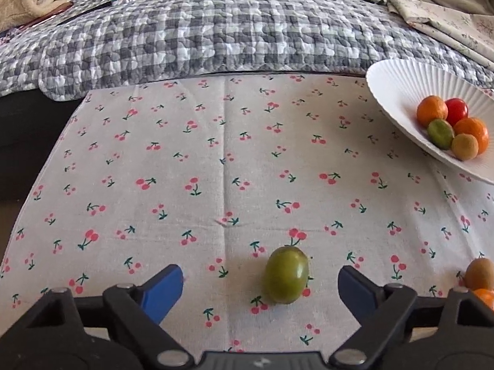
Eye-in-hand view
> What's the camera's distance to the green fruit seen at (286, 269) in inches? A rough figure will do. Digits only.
7
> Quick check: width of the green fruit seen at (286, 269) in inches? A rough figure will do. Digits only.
1
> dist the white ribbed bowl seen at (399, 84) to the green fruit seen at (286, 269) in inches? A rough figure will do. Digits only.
10
